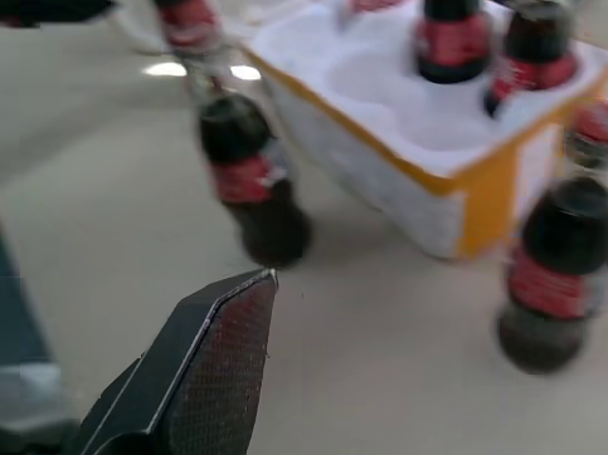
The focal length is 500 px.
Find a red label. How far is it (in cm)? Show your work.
Pixel: (456, 43)
Endpoints: (418, 44), (489, 37)
Size in pixels = sqrt((489 - 418)^2 + (44 - 37)^2) = 71 px
Physical size ≈ 4.8 cm
Distance from the camera = focal length * physical size / size in pixels = 500 * 4.8 / 71 = 33.8 cm
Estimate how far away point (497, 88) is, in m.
0.32
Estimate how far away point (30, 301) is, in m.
0.39
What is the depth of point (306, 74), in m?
0.37
